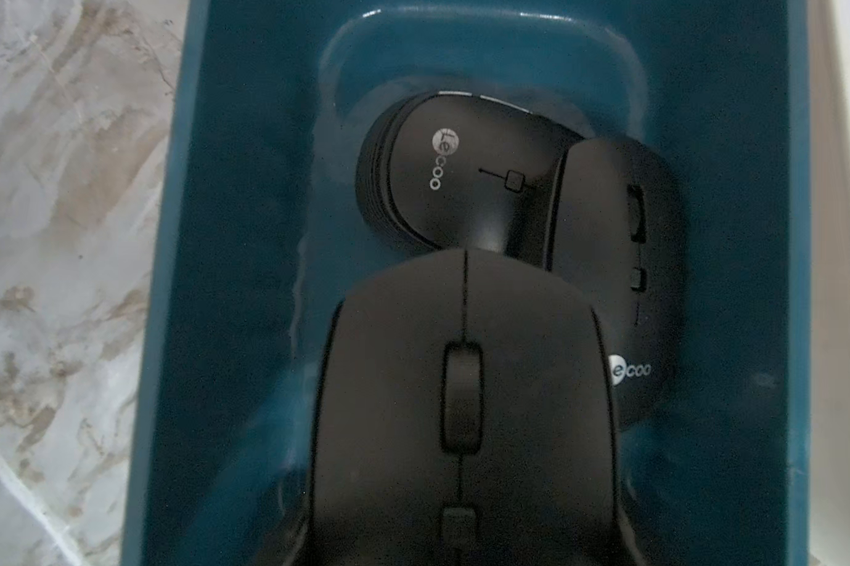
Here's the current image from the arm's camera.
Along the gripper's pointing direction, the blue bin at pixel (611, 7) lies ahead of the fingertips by 12 centimeters.
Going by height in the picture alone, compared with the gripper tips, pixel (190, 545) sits lower.
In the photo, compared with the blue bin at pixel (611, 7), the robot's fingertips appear lower.
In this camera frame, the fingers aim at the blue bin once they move up.
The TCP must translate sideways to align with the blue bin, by 6 centimeters right.
